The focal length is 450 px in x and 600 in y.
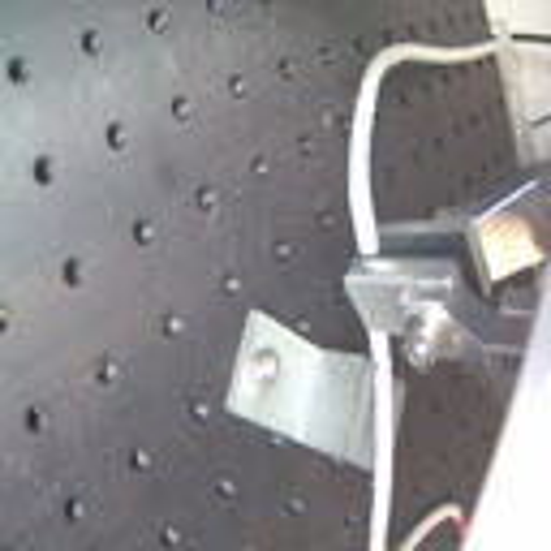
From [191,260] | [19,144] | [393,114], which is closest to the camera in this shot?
[19,144]

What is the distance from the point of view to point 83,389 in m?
0.13

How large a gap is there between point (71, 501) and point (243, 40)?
136 millimetres

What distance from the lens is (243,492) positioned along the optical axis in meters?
0.16

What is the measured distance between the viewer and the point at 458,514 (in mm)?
242

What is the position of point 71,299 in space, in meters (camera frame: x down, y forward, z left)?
(0.005, 0.125, 0.059)

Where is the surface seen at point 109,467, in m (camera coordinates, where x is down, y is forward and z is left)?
(0.045, 0.130, 0.050)

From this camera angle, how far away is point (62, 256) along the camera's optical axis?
12.3cm

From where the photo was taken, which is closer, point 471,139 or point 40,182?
point 40,182

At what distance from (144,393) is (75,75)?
0.08m

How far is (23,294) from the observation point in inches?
4.57

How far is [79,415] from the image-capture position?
0.12m

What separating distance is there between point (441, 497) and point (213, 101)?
20.3cm

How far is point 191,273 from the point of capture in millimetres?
149

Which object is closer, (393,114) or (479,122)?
(393,114)

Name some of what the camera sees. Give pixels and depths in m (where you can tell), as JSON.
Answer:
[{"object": "grey angle clip", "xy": [307, 393], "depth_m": 0.175}, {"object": "cable", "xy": [359, 195]}]

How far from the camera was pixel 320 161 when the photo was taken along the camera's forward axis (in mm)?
184

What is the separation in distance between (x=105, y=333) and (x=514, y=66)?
0.32 meters
